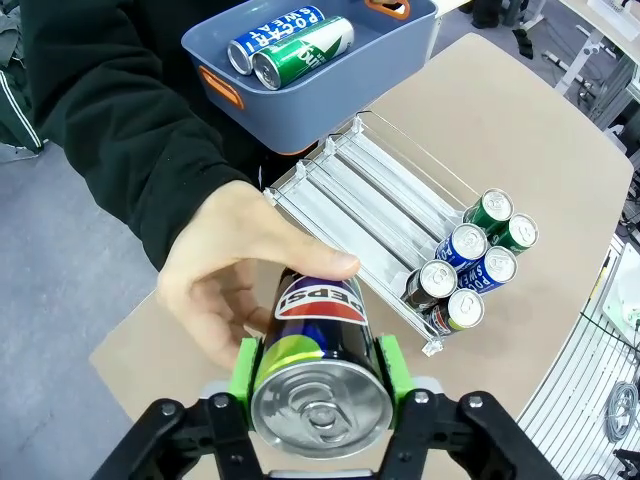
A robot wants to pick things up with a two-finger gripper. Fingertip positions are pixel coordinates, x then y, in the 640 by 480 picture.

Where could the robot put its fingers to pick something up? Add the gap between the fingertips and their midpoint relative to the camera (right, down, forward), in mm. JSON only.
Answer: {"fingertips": [[450, 339], [458, 283]], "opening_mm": 79, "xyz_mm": [181, 94, 462]}

